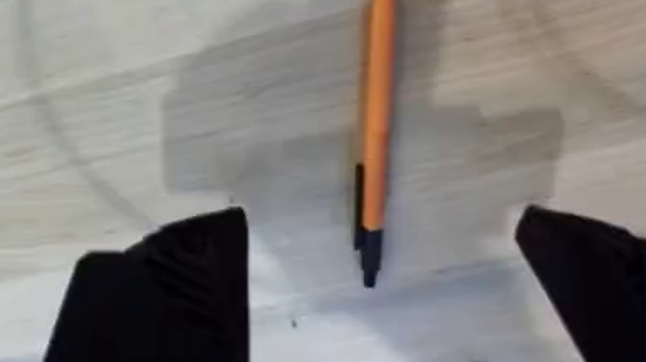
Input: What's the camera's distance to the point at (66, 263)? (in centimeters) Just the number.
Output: 31.1
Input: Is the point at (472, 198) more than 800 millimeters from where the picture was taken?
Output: No
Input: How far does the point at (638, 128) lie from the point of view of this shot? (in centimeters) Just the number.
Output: 30.1
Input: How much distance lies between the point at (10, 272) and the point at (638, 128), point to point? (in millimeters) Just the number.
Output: 320
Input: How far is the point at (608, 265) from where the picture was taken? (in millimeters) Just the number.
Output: 176
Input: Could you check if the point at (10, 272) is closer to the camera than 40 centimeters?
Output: Yes
